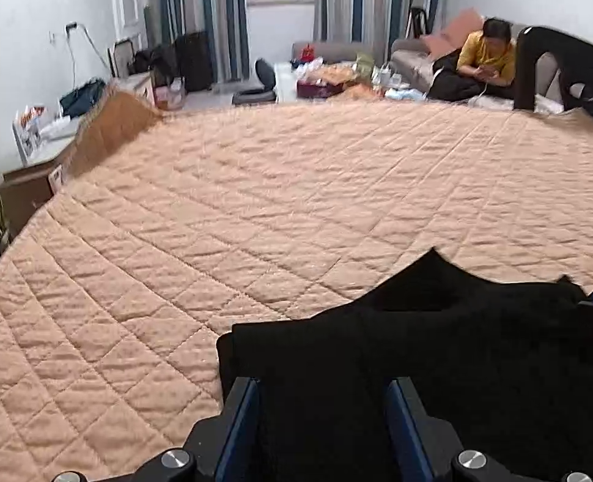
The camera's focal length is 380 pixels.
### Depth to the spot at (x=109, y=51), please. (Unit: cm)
253.1 cm

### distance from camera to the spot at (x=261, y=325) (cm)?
15.0 cm

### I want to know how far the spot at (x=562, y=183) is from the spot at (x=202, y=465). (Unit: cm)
42.4 cm

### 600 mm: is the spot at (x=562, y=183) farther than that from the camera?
no

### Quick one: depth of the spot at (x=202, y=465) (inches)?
2.8 in

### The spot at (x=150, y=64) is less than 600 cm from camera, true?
yes

